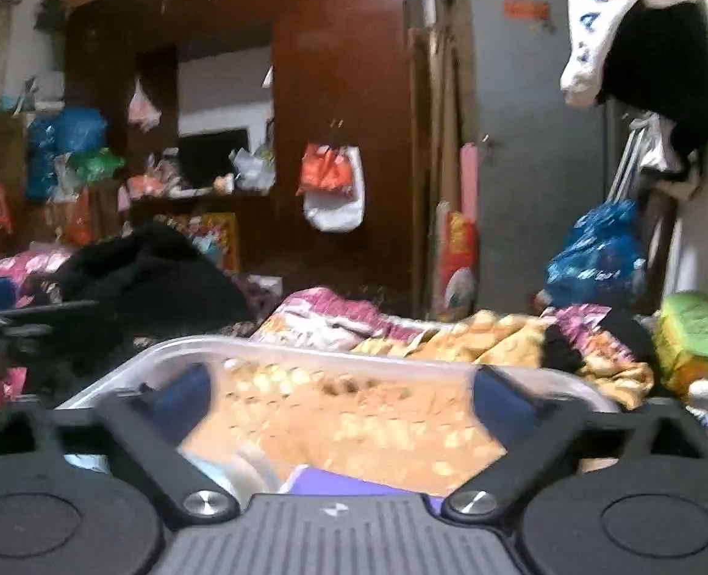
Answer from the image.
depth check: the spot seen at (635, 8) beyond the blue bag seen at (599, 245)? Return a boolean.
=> false
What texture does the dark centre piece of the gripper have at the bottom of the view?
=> It has a row of parallel raised ridges.
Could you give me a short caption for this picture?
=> A robotic gripper faces a clear plastic bin in a cluttered room with piles of fabric and hanging bags.
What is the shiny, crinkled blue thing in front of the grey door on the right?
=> A blue plastic bag
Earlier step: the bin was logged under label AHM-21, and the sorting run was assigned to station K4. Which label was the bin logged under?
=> AHM-21
